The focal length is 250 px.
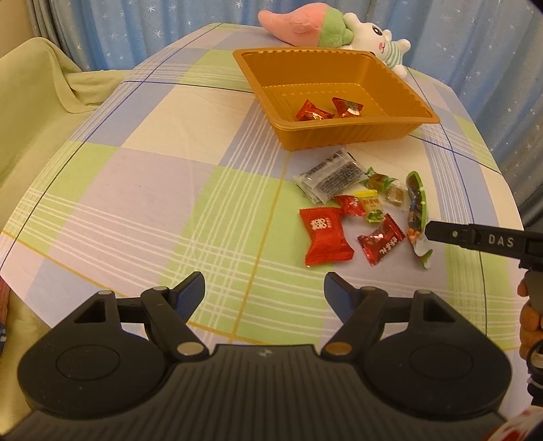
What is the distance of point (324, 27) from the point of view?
0.430 m

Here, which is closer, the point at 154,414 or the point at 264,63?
the point at 154,414

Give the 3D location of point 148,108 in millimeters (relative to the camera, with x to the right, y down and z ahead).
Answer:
(-186, -171, 349)

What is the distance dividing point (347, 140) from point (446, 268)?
0.211 metres

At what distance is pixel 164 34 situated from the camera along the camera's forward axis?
729mm

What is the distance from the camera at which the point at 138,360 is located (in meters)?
0.051

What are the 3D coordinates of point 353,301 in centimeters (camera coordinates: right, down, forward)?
(3.7, 3.6, 9.5)

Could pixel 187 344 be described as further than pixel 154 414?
Yes

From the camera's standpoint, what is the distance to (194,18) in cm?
67.5

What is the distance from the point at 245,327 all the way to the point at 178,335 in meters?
0.145

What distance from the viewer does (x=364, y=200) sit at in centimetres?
26.7

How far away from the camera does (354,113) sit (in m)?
0.326

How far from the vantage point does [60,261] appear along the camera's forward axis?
20.4 centimetres

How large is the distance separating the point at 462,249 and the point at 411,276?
107 millimetres

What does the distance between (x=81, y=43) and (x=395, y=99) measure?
4.254 ft

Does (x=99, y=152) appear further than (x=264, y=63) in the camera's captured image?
No

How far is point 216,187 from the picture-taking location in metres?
0.274
